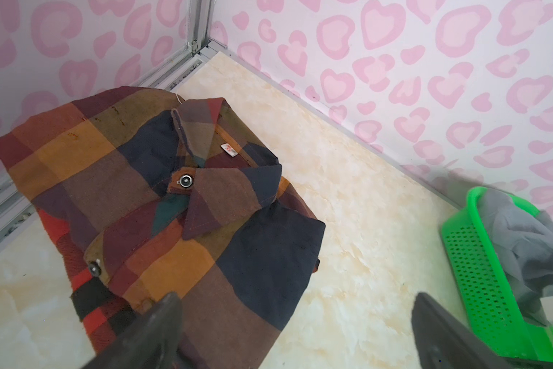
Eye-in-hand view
The plaid shirt near [218, 239], compared to the green basket near [517, 339], appears on the left side in the image.
the depth move for the green basket near [517, 339] to reach the plaid shirt near [218, 239], relative to the camera, is closer
Looking at the image, the green basket near [517, 339] is positioned relative to the plaid shirt near [218, 239] in this vertical direction: down.
